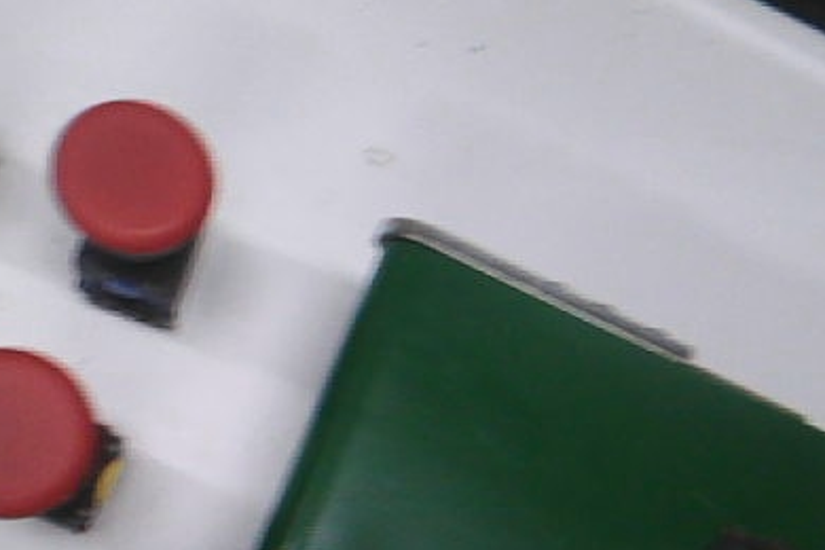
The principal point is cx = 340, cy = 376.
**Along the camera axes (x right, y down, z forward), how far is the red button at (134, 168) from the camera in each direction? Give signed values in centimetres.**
(-4.8, -4.8, 24.1)

